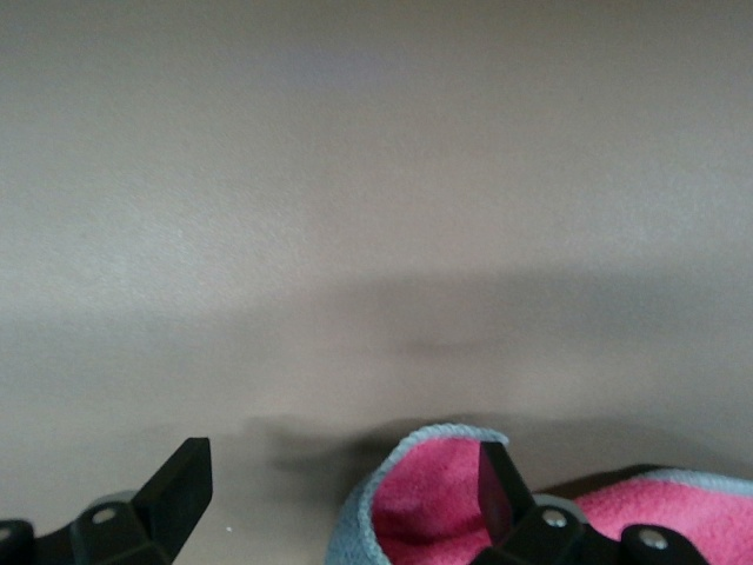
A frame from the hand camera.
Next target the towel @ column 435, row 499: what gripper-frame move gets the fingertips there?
right by 0.032 m, down by 0.019 m, back by 0.000 m
